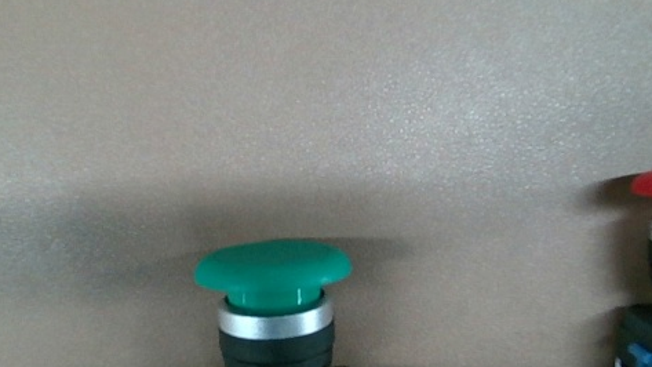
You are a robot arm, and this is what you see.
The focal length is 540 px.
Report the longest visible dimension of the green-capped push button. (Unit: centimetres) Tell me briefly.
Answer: The longest side of the green-capped push button is approximately 3.6 cm.
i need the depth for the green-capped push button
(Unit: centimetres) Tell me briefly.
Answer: Measured from the camera, the green-capped push button is 12.5 cm away.
